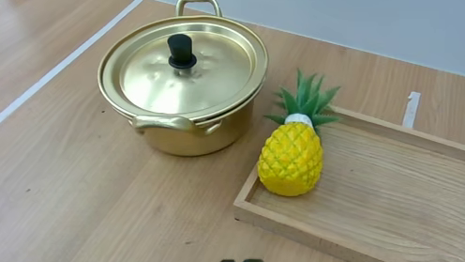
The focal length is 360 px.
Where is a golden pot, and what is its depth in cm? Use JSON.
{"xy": [184, 76], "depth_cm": 35.2}
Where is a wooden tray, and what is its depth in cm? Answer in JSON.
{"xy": [432, 212], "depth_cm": 34.5}
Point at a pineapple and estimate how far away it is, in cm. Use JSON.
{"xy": [291, 161], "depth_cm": 30.9}
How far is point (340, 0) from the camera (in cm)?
46.6
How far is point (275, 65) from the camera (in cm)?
48.5
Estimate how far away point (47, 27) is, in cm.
52.7
